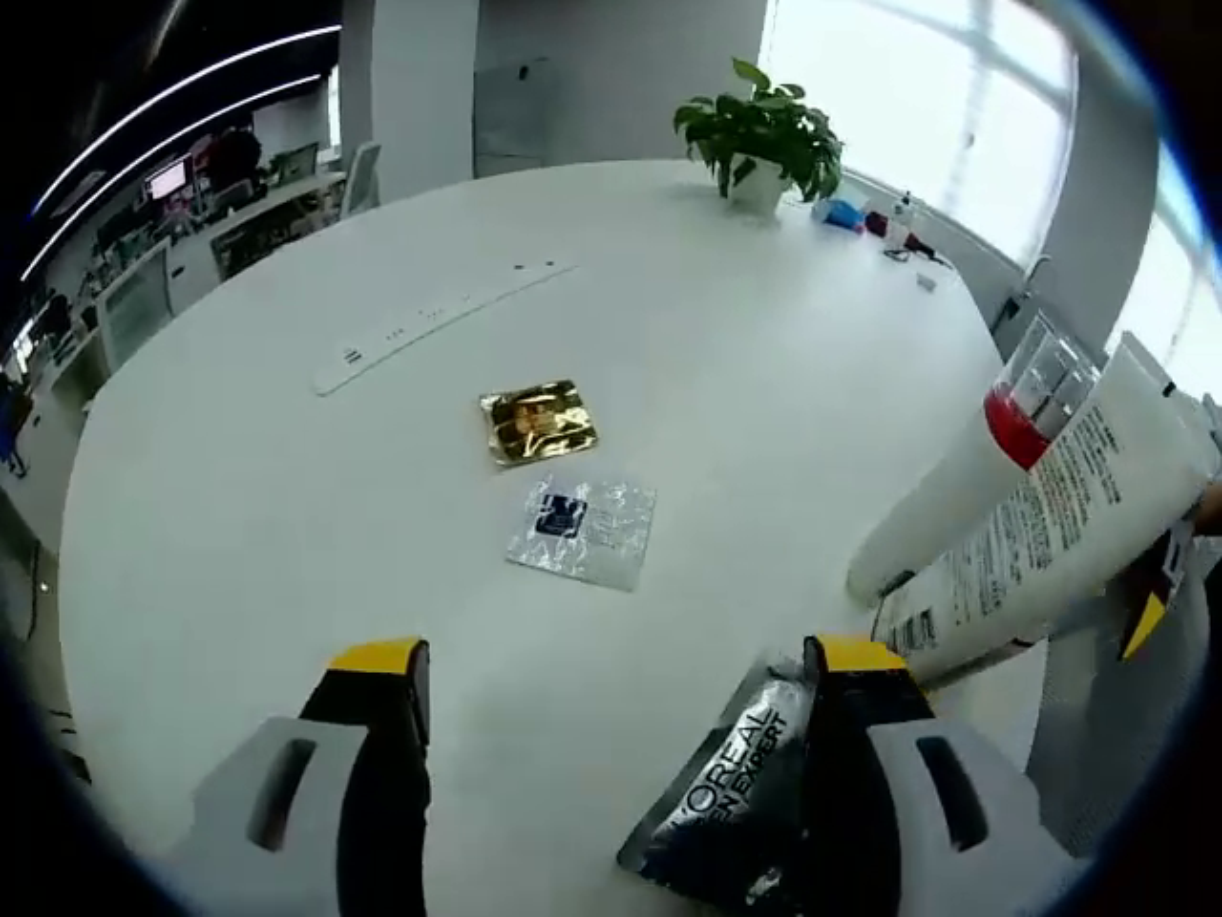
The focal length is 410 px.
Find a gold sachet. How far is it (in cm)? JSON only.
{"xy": [535, 421], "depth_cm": 24.4}
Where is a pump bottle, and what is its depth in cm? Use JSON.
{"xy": [965, 488], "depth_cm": 11.3}
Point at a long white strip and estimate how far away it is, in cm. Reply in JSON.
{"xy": [430, 325], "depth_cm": 31.0}
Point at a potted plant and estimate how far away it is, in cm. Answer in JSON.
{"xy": [764, 134], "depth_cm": 55.5}
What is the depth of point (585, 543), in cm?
19.5
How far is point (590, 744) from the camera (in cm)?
13.4
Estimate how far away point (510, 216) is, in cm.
52.9
